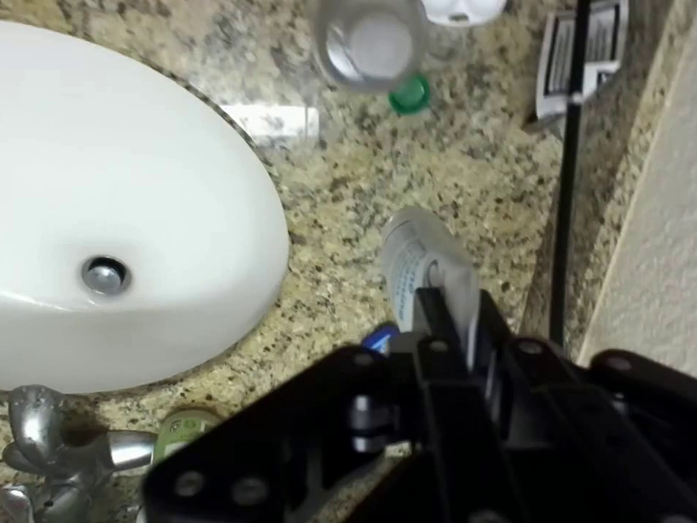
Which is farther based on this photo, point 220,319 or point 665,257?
point 220,319

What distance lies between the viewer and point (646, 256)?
366 mm

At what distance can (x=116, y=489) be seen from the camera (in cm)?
55.1

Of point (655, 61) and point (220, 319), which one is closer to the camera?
point (655, 61)

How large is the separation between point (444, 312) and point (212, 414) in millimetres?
453

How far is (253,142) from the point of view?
40.9cm

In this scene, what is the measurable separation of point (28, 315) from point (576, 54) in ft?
1.605

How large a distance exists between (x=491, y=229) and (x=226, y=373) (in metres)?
0.287

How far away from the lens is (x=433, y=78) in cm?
39.6

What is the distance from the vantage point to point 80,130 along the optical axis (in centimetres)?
39.7

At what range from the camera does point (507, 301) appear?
1.682 ft

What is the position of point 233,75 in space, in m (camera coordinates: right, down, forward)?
(-0.082, -0.133, 0.383)

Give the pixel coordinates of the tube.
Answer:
(406, 265)

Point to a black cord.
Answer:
(568, 167)

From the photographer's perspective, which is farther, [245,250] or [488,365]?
[245,250]

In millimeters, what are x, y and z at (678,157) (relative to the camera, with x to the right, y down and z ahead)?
(209, -66, 333)

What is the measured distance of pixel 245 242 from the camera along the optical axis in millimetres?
456

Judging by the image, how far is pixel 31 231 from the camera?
17.34 inches

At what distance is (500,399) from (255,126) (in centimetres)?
32.3
